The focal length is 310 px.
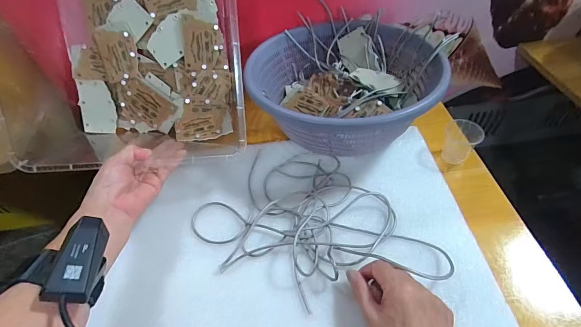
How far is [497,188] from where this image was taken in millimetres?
458

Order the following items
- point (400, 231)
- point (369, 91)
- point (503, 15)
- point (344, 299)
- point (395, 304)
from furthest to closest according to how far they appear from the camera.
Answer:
point (503, 15) > point (369, 91) > point (400, 231) > point (344, 299) > point (395, 304)

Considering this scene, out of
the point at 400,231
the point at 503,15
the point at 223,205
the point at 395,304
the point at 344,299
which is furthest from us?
the point at 503,15

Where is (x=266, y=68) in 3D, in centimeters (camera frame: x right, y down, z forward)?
(-4.1, -16.5, 54.6)

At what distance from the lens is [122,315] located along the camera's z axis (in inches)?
14.67

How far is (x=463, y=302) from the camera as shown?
358mm

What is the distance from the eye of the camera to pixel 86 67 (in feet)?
1.676

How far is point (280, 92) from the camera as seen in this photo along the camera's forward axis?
585 mm

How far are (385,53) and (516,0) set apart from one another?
0.966ft

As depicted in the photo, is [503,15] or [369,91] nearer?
[369,91]

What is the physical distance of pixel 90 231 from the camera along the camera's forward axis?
0.285m

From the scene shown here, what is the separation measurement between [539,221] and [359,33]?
754 mm

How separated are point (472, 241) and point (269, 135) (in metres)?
0.351

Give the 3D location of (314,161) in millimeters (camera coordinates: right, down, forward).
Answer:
(38, -3, 498)

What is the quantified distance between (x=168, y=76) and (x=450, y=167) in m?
0.487

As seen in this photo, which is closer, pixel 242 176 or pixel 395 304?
pixel 395 304

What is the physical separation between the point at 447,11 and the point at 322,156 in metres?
0.398

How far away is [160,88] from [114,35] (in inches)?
4.03

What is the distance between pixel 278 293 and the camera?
377 millimetres

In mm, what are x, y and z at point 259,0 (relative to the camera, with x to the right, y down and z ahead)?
(-55, -290, 559)

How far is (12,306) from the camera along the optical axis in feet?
0.832

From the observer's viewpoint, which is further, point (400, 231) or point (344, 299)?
point (400, 231)

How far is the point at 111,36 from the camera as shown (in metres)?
0.496
